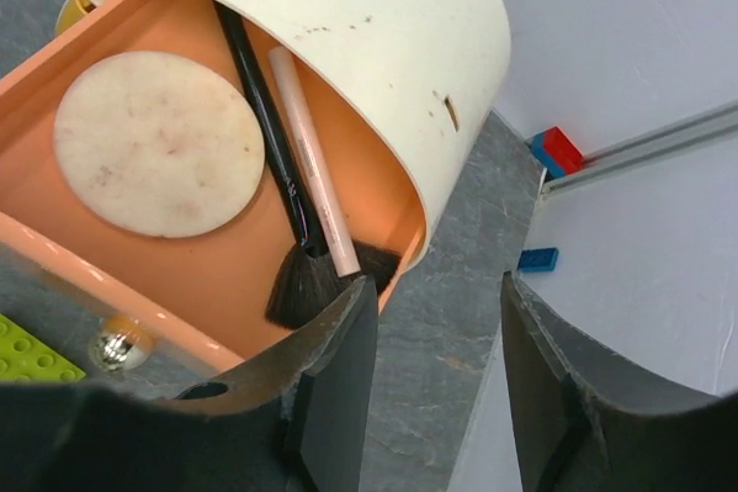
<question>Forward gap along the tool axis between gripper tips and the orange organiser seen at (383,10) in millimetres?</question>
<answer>Around 171 millimeters forward.</answer>
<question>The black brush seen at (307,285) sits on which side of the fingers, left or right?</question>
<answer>Confirmed: left.</answer>
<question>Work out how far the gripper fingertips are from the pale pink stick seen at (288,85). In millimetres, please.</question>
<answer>About 186 millimeters.</answer>
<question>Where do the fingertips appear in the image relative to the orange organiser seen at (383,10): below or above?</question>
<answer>In the image, the fingertips are below the orange organiser seen at (383,10).</answer>
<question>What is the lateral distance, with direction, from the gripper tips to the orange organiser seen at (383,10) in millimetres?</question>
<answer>That's 29 millimeters to the left.</answer>
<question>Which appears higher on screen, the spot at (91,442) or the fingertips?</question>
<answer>In the image, the fingertips appear higher than the spot at (91,442).</answer>
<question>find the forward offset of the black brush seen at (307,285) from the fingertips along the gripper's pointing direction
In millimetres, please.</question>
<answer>71 millimeters ahead.</answer>
